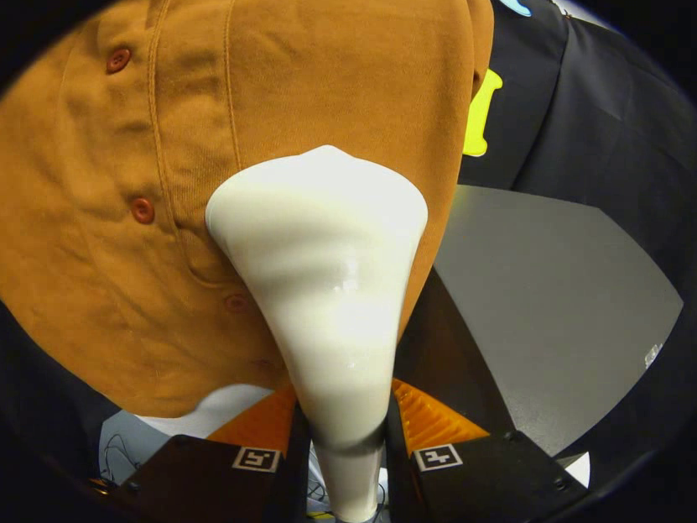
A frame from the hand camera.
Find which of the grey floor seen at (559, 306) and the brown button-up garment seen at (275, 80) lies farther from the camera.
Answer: the grey floor
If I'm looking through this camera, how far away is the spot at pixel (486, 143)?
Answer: 67.8 centimeters
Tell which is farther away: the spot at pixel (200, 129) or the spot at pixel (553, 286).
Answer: the spot at pixel (553, 286)
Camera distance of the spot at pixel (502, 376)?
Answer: 12.3 centimeters
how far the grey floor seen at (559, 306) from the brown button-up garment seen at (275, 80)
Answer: 25.3 centimeters
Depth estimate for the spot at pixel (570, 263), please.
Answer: 22.0 centimeters
